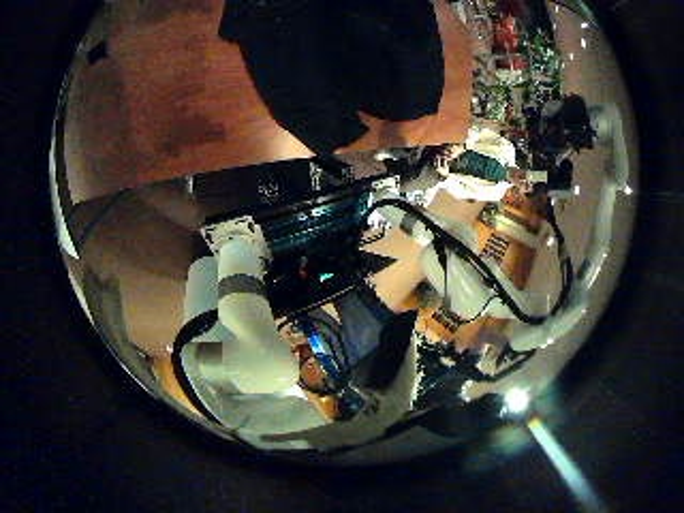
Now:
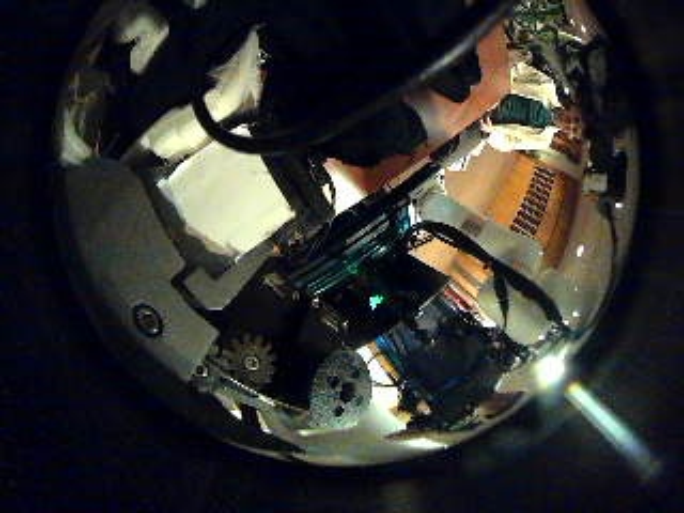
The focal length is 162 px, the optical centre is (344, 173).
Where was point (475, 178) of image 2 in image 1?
hidden
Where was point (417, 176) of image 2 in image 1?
[379, 175]
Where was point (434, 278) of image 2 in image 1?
[381, 260]
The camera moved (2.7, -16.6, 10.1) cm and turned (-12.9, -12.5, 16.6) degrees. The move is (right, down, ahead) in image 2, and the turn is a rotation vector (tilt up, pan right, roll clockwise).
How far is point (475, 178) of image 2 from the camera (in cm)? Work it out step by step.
In image 1: hidden, so can't triangulate
Depth by eye ≈ 229.0 cm
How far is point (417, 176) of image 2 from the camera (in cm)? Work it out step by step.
In image 1: (379, 175)
Lens distortion: small
Without the rotation = (379, 175) rotated by (12.9, 12.5, -16.6) degrees = (413, 120)
Disparity in y = 120 − 176 = -56 px
Pixels from centre = 120 − 173 = -53 px
Depth = (focal length × move down − pixels from centre × move ahead) / disparity = (162 × (-16.6) − (-53) × 10.1) / (-56) = (-2689.2 − (-535.3)) / (-56) = -2153.9 / (-56) = 38.5 cm
